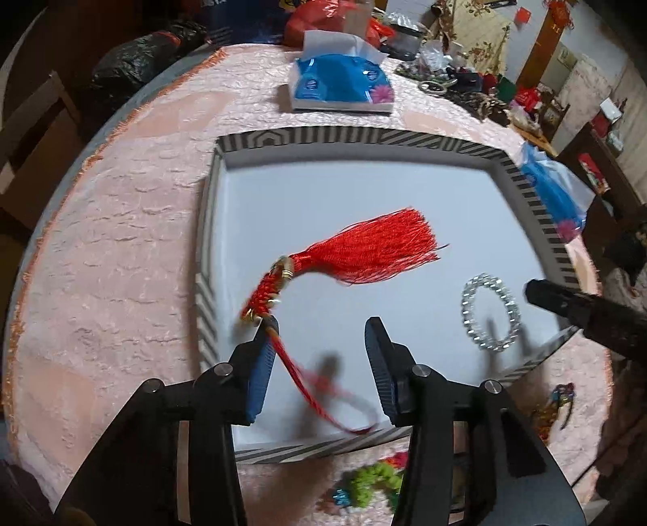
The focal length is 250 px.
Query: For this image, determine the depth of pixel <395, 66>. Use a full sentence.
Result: Pixel <395, 66> lies at roughly 0.410 m from the camera.
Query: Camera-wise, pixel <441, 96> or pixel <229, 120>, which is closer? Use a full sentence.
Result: Comparing pixel <441, 96> and pixel <229, 120>, the smaller distance from the camera belongs to pixel <229, 120>.
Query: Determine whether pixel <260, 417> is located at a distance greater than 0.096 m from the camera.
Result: Yes
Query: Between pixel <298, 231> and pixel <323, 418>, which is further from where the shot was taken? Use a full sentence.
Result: Of pixel <323, 418> and pixel <298, 231>, the more distant from the viewpoint is pixel <298, 231>.
